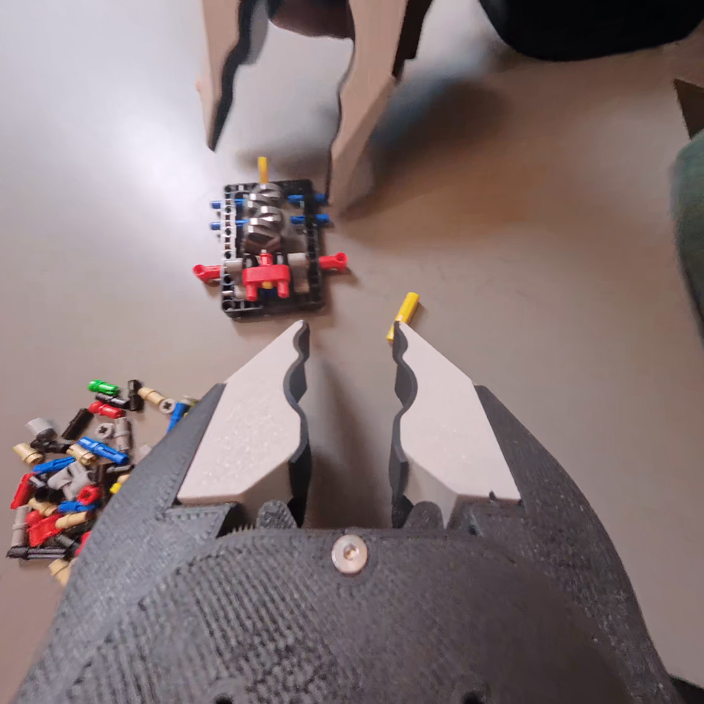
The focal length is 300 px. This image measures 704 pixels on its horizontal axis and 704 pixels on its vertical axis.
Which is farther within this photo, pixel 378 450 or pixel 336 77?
pixel 336 77

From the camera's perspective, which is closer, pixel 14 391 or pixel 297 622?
pixel 297 622

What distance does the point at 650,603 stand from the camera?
0.460 ft

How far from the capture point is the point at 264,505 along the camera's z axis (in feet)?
0.22

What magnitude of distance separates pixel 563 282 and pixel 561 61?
200 mm

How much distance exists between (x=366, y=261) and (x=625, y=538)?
0.653 ft

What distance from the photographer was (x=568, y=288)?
7.23 inches

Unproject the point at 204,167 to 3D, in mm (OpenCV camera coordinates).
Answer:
(-98, -123, 197)

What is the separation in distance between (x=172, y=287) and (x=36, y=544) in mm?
135

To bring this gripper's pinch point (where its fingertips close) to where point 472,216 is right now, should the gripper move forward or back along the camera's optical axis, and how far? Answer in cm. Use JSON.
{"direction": "forward", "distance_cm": 4.2}

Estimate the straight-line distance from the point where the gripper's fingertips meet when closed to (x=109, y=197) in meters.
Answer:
0.18

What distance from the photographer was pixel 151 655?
40 mm

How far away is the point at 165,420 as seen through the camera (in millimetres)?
153

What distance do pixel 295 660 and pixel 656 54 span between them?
1.429 feet

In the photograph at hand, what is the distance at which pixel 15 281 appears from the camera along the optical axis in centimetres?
17.0

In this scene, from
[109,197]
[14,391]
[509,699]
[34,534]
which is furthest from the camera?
[109,197]

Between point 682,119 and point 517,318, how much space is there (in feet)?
0.73

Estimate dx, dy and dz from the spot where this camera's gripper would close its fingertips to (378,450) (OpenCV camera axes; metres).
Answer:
(0.014, 0.066, 0.002)

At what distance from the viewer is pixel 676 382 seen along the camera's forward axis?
6.69 inches

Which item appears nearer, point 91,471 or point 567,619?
point 567,619

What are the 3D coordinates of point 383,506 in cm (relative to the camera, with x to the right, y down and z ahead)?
(1.6, 7.7, 14.7)

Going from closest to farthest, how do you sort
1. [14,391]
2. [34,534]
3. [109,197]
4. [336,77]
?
1. [34,534]
2. [14,391]
3. [109,197]
4. [336,77]

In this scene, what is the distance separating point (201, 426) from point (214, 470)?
1.6cm

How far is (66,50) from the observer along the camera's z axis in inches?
8.60

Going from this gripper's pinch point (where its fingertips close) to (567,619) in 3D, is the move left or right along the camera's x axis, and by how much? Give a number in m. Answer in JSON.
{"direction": "right", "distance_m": 0.031}

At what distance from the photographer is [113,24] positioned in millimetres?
228

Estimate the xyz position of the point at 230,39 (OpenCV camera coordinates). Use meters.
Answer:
(-0.056, -0.143, 0.135)
